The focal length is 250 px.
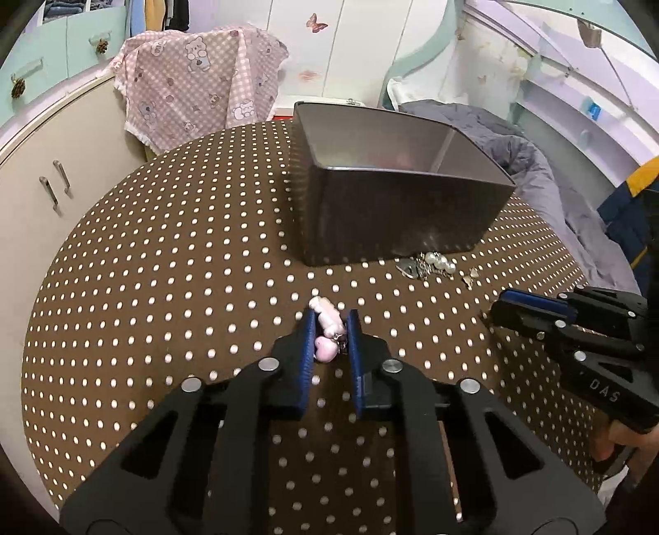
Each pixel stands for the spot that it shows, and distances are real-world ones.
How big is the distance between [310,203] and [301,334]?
0.060 meters

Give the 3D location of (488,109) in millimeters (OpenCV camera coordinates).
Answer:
(1223, -1121, 1449)

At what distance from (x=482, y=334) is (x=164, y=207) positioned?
239 mm

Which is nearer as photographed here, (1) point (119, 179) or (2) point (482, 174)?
(2) point (482, 174)

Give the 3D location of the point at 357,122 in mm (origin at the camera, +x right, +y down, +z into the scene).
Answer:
(20, -100, 174)

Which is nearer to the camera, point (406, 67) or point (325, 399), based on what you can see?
point (325, 399)

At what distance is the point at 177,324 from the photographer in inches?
4.36

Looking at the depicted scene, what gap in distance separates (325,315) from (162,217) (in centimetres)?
13.6

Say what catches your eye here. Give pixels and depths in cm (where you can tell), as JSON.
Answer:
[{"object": "pink checked cloth", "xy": [198, 82], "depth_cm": 61.8}, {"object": "dark metal tin", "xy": [404, 214], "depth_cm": 13.1}, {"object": "grey duvet", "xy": [536, 173], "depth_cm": 66.8}, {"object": "beige cabinet", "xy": [50, 185]}, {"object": "pink-and-white charm", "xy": [325, 349], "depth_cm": 11.2}, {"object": "brown dotted table", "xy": [165, 268], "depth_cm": 13.0}]

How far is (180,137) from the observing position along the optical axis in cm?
74.9

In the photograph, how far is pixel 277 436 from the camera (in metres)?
0.087

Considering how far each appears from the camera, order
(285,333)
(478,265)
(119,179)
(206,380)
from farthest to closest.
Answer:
(119,179) → (478,265) → (285,333) → (206,380)

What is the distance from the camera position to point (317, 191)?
0.110 m

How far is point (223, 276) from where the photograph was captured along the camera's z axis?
0.135 meters

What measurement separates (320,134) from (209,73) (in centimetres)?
76.5

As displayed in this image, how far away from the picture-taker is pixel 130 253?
13.0 centimetres

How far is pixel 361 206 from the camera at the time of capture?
0.121m

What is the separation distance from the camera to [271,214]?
17.2 cm
